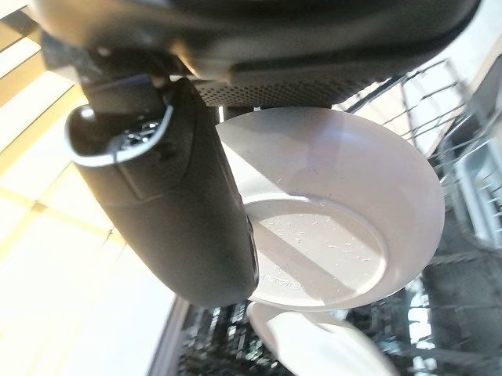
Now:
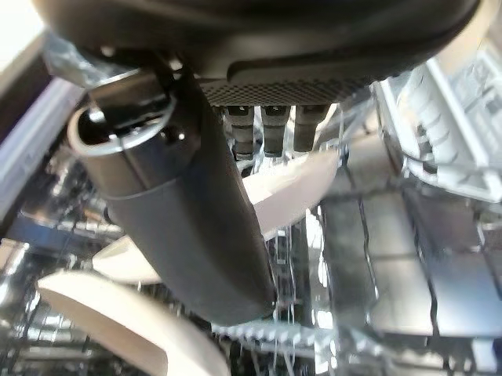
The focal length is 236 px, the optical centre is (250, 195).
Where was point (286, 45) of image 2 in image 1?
on the gripper
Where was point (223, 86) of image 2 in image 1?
on the gripper
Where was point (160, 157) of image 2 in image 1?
on the gripper
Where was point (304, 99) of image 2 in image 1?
on the gripper
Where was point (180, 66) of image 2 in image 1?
on the gripper
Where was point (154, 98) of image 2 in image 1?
on the gripper
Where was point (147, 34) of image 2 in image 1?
on the gripper
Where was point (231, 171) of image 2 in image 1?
on the gripper
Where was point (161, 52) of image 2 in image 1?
on the gripper
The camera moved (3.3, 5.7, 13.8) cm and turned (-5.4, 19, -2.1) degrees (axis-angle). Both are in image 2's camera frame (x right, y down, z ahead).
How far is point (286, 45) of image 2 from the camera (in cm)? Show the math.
Same point in image 1: it moves with the camera, so can't triangulate
Depth by eye ≈ 4.7 cm
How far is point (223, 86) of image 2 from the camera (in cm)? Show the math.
Same point in image 1: it moves with the camera, so can't triangulate
Depth by eye ≈ 6.4 cm
